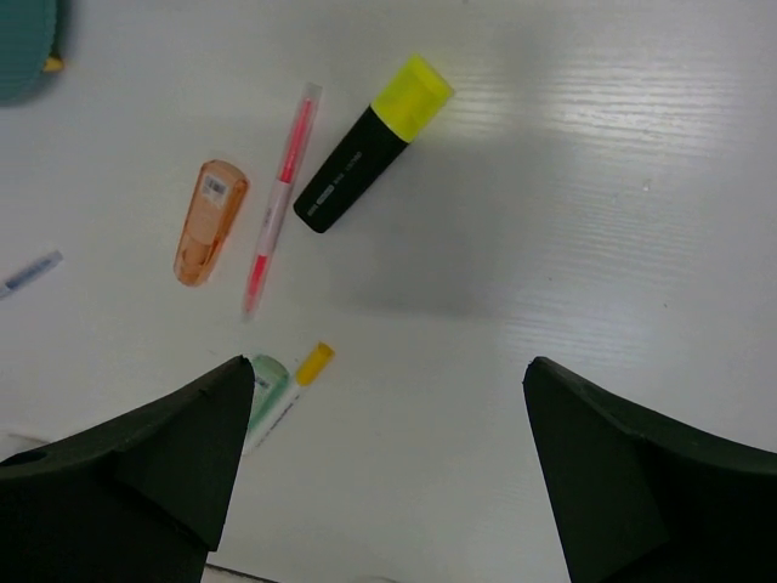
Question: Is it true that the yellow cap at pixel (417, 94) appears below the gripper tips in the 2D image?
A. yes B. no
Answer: B

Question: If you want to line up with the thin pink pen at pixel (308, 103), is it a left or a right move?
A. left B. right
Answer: A

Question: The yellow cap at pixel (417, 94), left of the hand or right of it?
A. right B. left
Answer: A

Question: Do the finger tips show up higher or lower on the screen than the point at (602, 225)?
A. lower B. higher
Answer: A

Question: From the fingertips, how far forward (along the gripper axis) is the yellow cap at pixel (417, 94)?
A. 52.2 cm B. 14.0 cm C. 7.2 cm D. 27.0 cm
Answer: B

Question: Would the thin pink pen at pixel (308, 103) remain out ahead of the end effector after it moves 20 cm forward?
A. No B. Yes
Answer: A

